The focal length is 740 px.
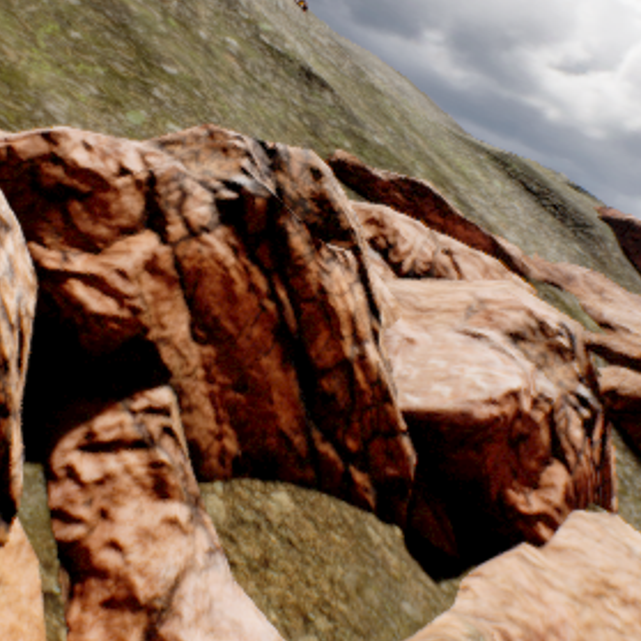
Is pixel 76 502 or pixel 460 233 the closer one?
pixel 76 502

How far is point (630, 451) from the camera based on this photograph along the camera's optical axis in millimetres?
44493

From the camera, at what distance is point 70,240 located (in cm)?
1963

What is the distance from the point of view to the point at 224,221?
72.6ft

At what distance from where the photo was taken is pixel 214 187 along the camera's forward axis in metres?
22.7

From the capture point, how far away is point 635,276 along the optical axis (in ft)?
270

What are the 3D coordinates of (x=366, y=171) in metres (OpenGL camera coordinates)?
(3.05, 10.64, -50.34)

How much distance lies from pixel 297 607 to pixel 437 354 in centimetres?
1337

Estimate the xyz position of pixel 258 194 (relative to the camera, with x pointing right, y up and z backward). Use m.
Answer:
(-2.04, 4.17, -23.07)

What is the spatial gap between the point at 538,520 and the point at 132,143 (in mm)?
19289

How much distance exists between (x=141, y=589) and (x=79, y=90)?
24208 millimetres

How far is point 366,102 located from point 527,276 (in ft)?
75.9

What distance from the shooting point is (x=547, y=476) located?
29.6 m

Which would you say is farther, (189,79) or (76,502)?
(189,79)

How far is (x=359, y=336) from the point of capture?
82.8ft

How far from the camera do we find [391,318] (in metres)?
32.9

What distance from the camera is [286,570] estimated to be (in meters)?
20.3

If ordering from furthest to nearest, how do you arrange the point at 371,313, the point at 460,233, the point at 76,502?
1. the point at 460,233
2. the point at 371,313
3. the point at 76,502

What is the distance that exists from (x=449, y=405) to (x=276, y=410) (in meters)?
7.35

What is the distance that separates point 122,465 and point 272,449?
5607mm

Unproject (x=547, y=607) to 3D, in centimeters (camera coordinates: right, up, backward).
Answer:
(671, -834, -2487)

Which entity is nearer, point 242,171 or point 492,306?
point 242,171

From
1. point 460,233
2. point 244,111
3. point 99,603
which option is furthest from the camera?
point 460,233
